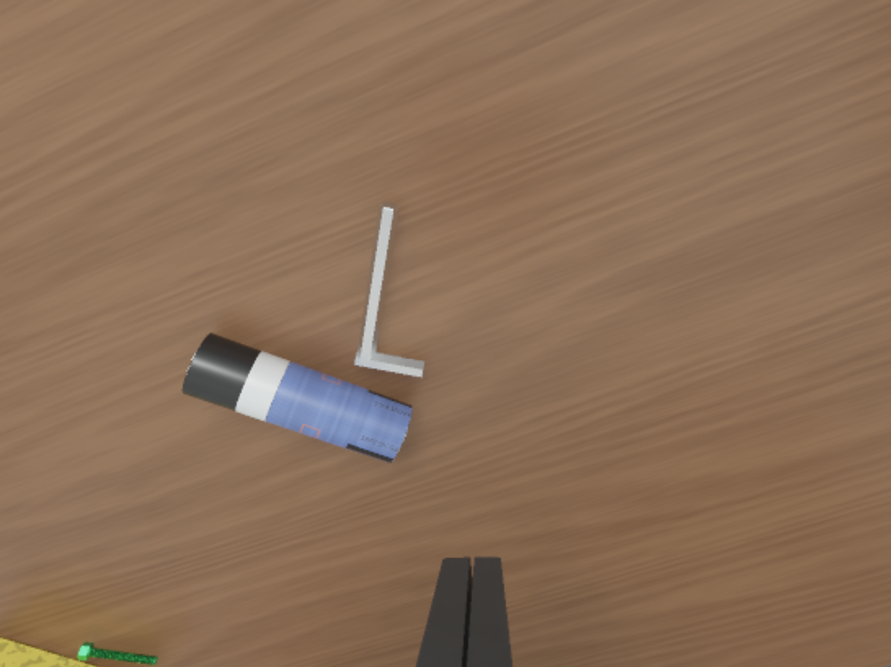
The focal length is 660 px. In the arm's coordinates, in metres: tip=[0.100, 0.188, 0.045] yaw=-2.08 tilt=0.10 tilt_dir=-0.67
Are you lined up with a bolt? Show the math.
Bolt: at (115, 654)
Spot straight below the gripper: (485, 314)
Offset right in the picture ≈ -0.172 m
Offset up in the picture ≈ -0.169 m
Picture right, in the arm's axes = (cos(yaw), sin(yaw)) = (cos(-2.08), sin(-2.08)) = (-0.487, -0.873)
Picture up, in the arm's axes = (-sin(yaw), cos(yaw)) = (0.873, -0.487)
Move = offset right * picture right + offset up * picture up = -0.172 * (-0.487, -0.873) + (-0.169) * (0.873, -0.487) = (-0.064, 0.232) m
New position = tip + move = (0.100, 0.188) + (-0.064, 0.232) = (0.036, 0.420) m
Distance to move = sqrt((-0.064)^2 + 0.232^2) = 0.241 m
Lined up (within 0.02 m)? 0.241 >= 0.02, so no
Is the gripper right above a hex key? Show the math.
Hex key: at (377, 299)
Spot straight below the gripper: (485, 314)
Offset right in the picture ≈ -0.034 m
Offset up in the picture ≈ 0.009 m
Picture right, in the arm's axes = (cos(yaw), sin(yaw)) = (cos(-2.08), sin(-2.08)) = (-0.487, -0.873)
Picture up, in the arm's axes = (-sin(yaw), cos(yaw)) = (0.873, -0.487)
Move = offset right * picture right + offset up * picture up = -0.034 * (-0.487, -0.873) + 0.009 * (0.873, -0.487) = (0.024, 0.025) m
New position = tip + move = (0.100, 0.188) + (0.024, 0.025) = (0.124, 0.213) m
Distance to move = sqrt(0.024^2 + 0.025^2) = 0.035 m
Lined up (within 0.02 m)? 0.035 >= 0.02, so no
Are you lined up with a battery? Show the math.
Battery: at (297, 398)
Spot straight below the gripper: (485, 314)
Offset right in the picture ≈ -0.060 m
Offset up in the picture ≈ -0.019 m
Picture right, in the arm's axes = (cos(yaw), sin(yaw)) = (cos(-2.08), sin(-2.08)) = (-0.487, -0.873)
Picture up, in the arm's axes = (-sin(yaw), cos(yaw)) = (0.873, -0.487)
Move = offset right * picture right + offset up * picture up = -0.060 * (-0.487, -0.873) + (-0.019) * (0.873, -0.487) = (0.013, 0.062) m
New position = tip + move = (0.100, 0.188) + (0.013, 0.062) = (0.113, 0.250) m
Distance to move = sqrt(0.013^2 + 0.062^2) = 0.063 m
Lined up (within 0.02 m)? 0.063 >= 0.02, so no
